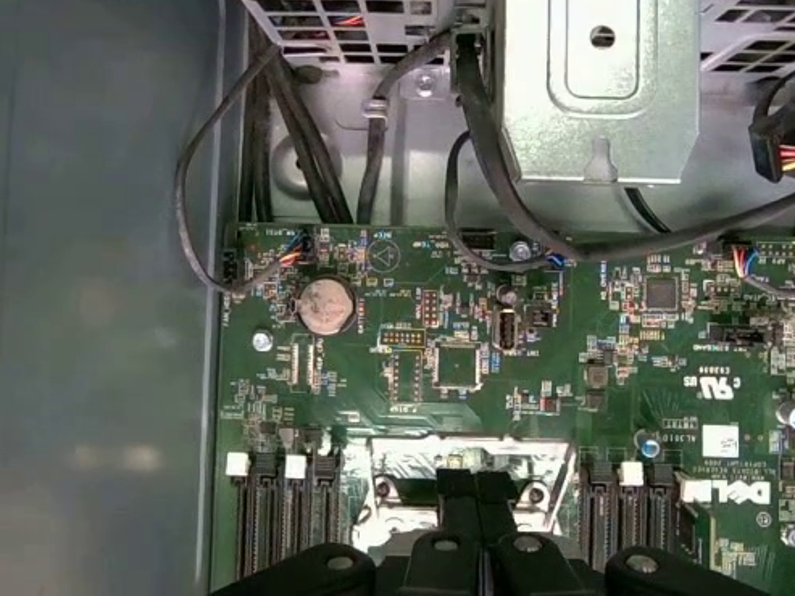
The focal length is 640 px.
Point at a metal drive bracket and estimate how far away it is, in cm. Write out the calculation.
Pixel: (599, 31)
Edge pixels: (505, 16), (697, 16)
Size in pixels = 697 - 505 = 192 px
Physical size ≈ 4.7 cm
Distance from the camera = focal length · physical size / size in pixels = 640 · 4.7 / 192 = 15.7 cm
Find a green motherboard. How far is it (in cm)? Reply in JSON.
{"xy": [666, 406], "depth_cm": 23.1}
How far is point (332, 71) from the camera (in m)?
0.257
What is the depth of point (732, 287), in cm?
23.3
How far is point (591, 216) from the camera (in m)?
0.248
